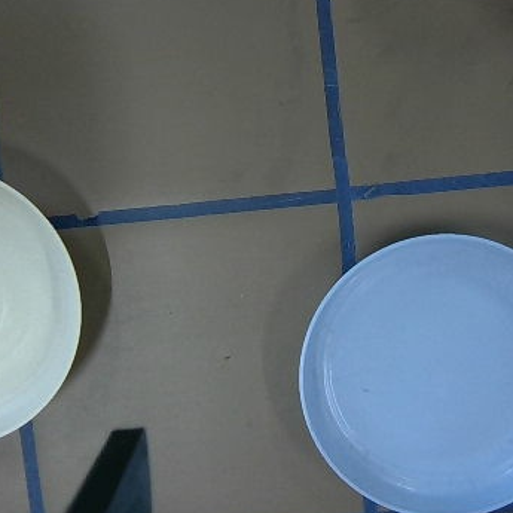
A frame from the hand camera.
Input: Quick check: fingertips to the blue plate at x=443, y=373, along the approach axis, how far in centimeters? Return JSON.
Output: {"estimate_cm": 32.4}
Input: To center the gripper on the blue plate, go left or right? Return JSON.
Output: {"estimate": "right"}
